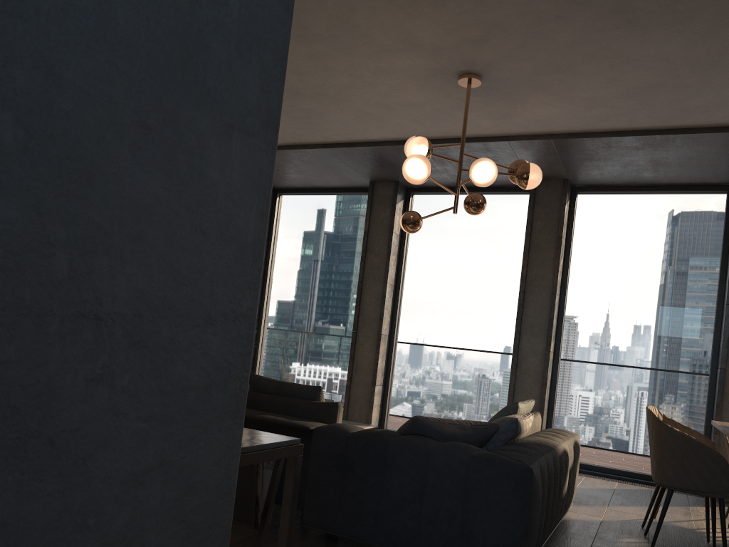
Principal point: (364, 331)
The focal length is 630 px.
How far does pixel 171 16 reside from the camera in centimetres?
64

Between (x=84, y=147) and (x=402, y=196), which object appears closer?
(x=84, y=147)

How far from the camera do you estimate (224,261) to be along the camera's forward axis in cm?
75

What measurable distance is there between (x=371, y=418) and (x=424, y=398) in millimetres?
665

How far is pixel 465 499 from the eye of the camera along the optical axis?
2.86 meters

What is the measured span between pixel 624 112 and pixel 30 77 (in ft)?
16.9

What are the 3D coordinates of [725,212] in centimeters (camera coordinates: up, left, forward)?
(116, -352, 613)

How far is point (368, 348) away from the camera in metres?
7.39

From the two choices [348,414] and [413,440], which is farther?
[348,414]

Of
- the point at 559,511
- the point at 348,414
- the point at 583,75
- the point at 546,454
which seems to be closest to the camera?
the point at 546,454

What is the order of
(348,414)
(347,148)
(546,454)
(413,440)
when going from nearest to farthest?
1. (413,440)
2. (546,454)
3. (347,148)
4. (348,414)

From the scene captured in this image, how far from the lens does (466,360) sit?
282 inches

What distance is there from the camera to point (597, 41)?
3.89 meters

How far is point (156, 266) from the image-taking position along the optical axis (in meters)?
0.65

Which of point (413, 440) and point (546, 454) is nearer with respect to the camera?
point (413, 440)

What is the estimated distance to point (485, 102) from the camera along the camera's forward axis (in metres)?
4.99

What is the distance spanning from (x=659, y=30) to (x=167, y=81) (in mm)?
3916

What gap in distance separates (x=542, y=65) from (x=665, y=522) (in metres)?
3.36

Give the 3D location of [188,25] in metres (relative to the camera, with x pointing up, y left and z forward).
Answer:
(0.32, 0.19, 0.66)

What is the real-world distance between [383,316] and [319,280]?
119 cm

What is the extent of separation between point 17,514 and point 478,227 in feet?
23.0

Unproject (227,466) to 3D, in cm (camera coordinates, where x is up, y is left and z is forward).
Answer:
(-17, 17, 79)

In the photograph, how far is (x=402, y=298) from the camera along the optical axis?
7546 millimetres
